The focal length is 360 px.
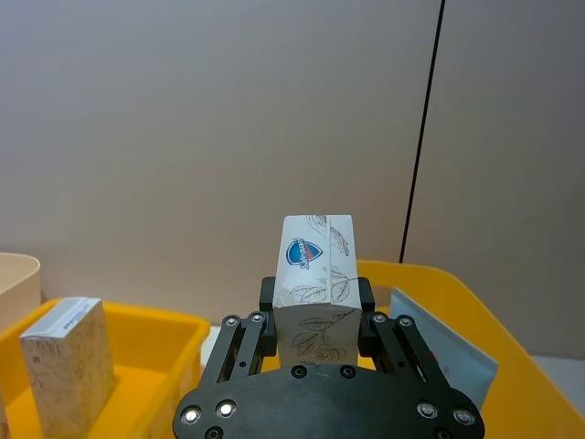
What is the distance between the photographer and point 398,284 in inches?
16.80

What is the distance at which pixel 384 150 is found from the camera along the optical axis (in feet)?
1.324

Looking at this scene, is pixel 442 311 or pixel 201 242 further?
pixel 201 242

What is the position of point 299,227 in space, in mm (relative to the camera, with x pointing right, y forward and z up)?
(3, 170, -4)

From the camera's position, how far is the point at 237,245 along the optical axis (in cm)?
44.7

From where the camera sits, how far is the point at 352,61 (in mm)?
379

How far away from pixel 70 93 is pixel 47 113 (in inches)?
1.55

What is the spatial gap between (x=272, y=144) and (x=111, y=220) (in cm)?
22.5

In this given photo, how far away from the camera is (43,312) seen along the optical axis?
0.359 metres

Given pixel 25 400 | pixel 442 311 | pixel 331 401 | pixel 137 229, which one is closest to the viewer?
pixel 331 401

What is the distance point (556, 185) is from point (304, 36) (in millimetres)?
323

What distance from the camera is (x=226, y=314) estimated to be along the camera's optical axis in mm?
477

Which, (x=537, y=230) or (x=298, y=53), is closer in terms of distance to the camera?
(x=298, y=53)

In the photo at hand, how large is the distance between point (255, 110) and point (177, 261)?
21.2 centimetres

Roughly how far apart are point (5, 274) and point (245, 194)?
331 mm

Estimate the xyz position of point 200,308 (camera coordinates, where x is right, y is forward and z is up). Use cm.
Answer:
(-12.4, 47.7, -11.9)

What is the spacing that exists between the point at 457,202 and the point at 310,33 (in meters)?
0.249

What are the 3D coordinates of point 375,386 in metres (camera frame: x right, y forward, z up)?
(0.026, 0.114, -0.053)

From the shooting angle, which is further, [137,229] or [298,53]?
[137,229]

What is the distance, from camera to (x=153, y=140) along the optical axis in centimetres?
41.4

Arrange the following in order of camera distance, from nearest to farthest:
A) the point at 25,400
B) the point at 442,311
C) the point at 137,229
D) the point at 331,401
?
1. the point at 331,401
2. the point at 25,400
3. the point at 442,311
4. the point at 137,229

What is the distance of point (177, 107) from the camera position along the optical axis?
40.2 centimetres

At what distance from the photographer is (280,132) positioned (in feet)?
1.326
